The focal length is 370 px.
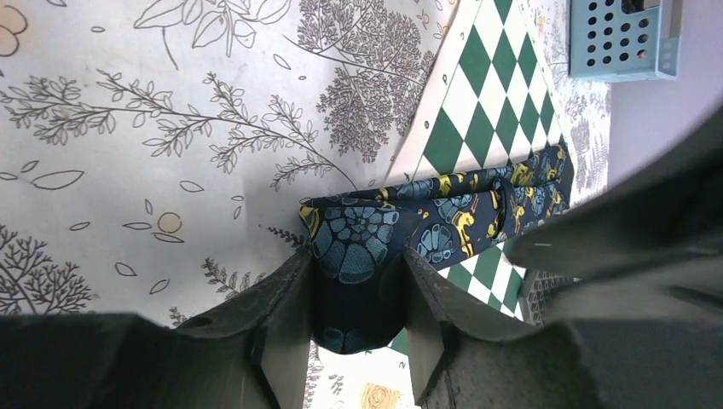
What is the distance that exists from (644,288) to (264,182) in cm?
13.7

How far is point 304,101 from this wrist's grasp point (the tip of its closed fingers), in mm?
70

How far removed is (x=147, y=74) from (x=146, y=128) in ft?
0.06

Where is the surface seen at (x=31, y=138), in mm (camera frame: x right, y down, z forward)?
(-88, -18, 96)

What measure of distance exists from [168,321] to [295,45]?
0.12m

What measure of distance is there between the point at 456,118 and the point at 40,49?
215 millimetres

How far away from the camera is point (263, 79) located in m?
0.14

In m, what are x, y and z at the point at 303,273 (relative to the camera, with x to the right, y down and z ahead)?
(-0.018, 0.020, 0.112)

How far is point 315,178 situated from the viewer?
0.17 metres

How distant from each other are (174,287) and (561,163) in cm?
41.1

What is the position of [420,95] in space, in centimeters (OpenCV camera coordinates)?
(3.5, -6.8, 22.0)

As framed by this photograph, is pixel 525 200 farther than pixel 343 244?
Yes

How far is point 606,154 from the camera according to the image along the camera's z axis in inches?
25.02

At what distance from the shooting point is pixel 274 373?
7.4 cm

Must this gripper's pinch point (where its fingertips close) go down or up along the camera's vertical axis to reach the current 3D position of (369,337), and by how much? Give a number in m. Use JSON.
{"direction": "down", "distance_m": 0.025}

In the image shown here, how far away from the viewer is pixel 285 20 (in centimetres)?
14.9

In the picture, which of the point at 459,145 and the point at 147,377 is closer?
the point at 147,377

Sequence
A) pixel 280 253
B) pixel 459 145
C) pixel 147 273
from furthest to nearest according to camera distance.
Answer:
pixel 459 145, pixel 280 253, pixel 147 273

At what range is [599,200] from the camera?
14.0cm

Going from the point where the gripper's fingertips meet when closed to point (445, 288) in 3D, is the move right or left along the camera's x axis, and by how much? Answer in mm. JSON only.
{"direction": "right", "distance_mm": 24}

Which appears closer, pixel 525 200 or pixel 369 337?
pixel 369 337

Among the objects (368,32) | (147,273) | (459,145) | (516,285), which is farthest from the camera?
(516,285)

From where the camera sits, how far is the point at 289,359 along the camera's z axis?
9.0 cm

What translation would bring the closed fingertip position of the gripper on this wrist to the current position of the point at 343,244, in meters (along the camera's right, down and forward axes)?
(-0.004, -0.007, -0.029)

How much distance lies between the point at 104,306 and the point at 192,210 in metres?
0.04

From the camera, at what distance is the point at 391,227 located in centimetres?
12.5

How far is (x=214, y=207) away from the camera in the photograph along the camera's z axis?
0.13 meters
